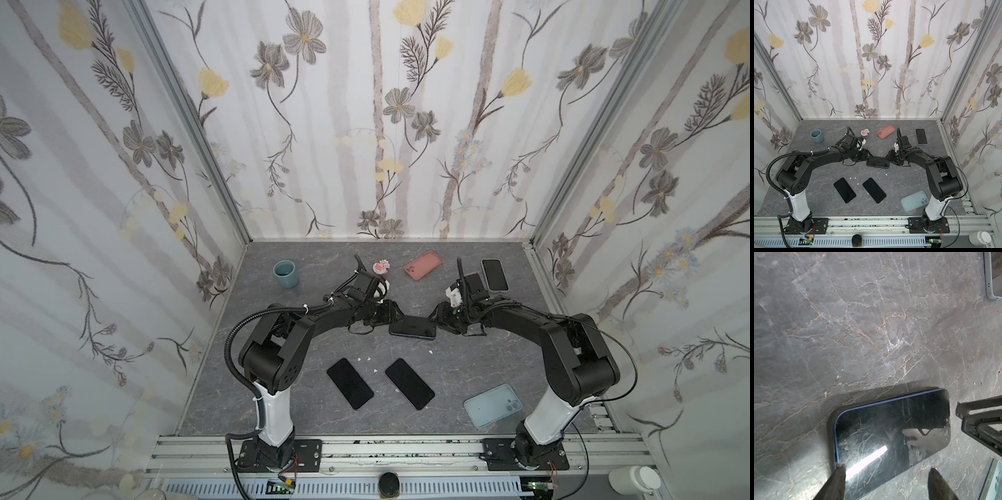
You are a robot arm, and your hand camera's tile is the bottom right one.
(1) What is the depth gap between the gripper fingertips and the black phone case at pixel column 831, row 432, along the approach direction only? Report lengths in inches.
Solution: 1.1 inches
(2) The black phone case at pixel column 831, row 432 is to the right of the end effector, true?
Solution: no
